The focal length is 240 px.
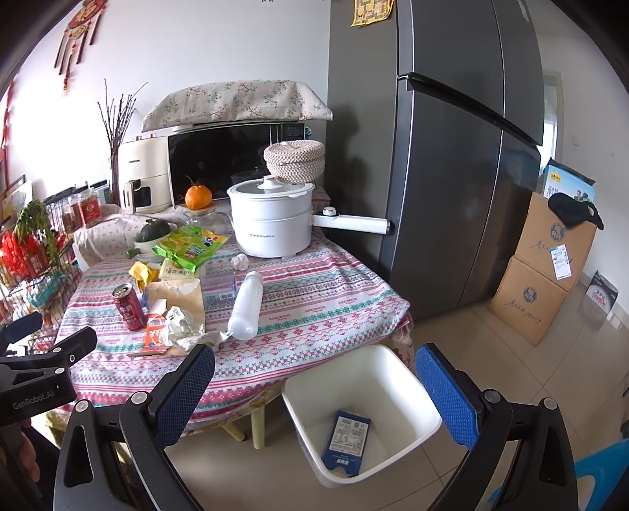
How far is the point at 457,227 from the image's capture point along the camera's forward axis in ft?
2.157

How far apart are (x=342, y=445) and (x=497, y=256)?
3.111ft

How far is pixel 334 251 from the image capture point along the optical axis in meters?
0.683

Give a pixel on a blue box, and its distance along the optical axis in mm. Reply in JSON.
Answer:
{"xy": [347, 442], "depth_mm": 470}

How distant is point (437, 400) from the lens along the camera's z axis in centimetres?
8.1

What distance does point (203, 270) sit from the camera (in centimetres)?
53.3

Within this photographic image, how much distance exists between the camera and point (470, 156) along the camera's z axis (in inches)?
21.11

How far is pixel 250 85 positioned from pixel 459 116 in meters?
0.600

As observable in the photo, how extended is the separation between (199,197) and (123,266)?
0.333m

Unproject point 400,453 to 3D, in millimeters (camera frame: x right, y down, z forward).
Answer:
(122, 255, 265)

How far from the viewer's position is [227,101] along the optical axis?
535 millimetres

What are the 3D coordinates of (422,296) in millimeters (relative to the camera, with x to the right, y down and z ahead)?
(359, 69, 764)

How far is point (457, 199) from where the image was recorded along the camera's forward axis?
0.601m

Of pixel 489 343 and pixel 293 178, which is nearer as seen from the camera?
pixel 293 178

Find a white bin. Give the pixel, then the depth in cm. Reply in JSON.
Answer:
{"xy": [392, 370], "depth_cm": 42.8}

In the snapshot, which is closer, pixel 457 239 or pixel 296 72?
pixel 457 239

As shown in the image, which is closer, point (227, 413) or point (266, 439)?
point (227, 413)

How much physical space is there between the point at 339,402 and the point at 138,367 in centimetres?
44.9

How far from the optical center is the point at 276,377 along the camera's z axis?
1.092 ft
